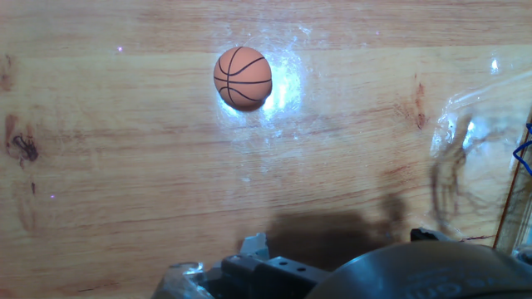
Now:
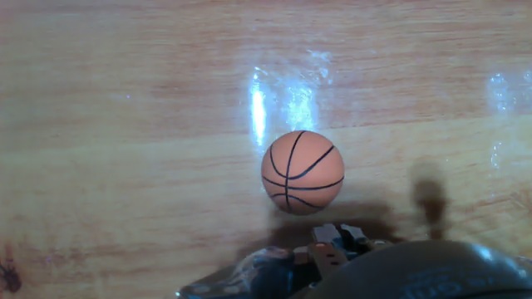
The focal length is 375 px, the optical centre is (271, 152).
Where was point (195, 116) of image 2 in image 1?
[169, 38]
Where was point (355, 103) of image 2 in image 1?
[286, 34]
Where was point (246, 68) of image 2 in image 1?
[208, 3]
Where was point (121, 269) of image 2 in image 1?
[112, 146]
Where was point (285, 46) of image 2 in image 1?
out of view
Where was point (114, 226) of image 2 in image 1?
[107, 115]
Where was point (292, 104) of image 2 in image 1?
[240, 32]
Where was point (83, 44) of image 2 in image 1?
out of view
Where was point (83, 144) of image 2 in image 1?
[85, 55]
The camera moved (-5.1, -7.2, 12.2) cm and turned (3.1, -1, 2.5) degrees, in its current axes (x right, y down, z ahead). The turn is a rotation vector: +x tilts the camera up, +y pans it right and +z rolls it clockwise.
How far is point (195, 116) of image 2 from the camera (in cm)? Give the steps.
Match in image 1: (169, 38)
Lens distortion: small
Without the rotation = (169, 38) rotated by (-3.1, 1, -2.5) degrees = (173, 65)
Disparity in y = 65 - 116 = -51 px
Pixels from centre = 65 - 152 = -87 px
Depth = (focal length * move down - pixels from centre * move ahead) / disparity = (375 * (-7.2) - (-87) * 12.2) / (-51) = (-2700 - (-1061.4)) / (-51) = -1638.6 / (-51) = 32.1 cm
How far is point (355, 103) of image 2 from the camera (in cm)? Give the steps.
Match in image 1: (286, 34)
Lens distortion: small
Without the rotation = (286, 34) rotated by (-3.1, 1, -2.5) degrees = (288, 55)
Disparity in x = 288 - 355 = -67 px
Pixels from centre = 288 - 271 = 17 px
Depth = (focal length * move right - pixels from centre * move ahead) / disparity = (375 * (-5.1) - 17 * 12.2) / (-67) = (-1912.5 - 207.4) / (-67) = -2119.9 / (-67) = 31.6 cm
